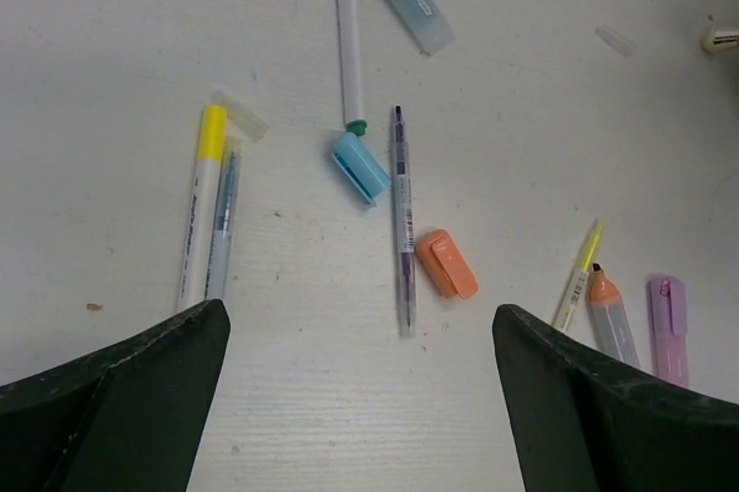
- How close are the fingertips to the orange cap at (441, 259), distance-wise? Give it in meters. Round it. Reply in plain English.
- Distance from the claw tips to the orange cap at (441, 259) is estimated at 0.16 meters.
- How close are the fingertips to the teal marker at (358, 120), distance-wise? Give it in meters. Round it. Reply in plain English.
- Distance from the claw tips to the teal marker at (358, 120) is estimated at 0.17 meters.
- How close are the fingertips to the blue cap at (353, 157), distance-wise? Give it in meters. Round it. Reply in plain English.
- Distance from the claw tips to the blue cap at (353, 157) is estimated at 0.15 meters.
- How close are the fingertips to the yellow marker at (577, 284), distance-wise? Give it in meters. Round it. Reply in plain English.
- Distance from the claw tips to the yellow marker at (577, 284) is estimated at 0.25 meters.
